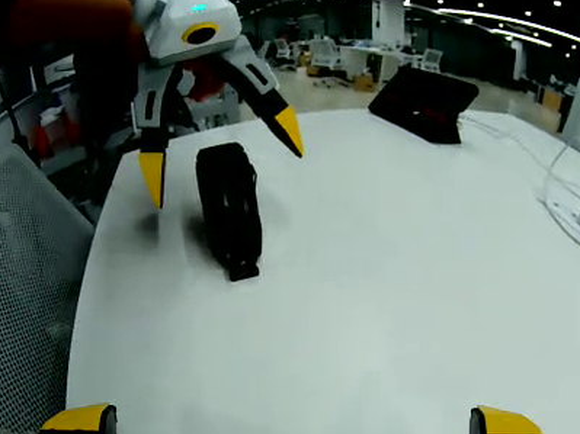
i need the depth for the spot at pixel <307, 221>
Give it in metres.
Answer:
0.293
I'd like to know which is nearer the camera: the spot at pixel <500, 324> or the spot at pixel <448, 29>.
Answer:
spot at pixel <500, 324>
Along the viewing direction, how far away is the spot at pixel <74, 389>? Give it in metres.
Answer:
0.150
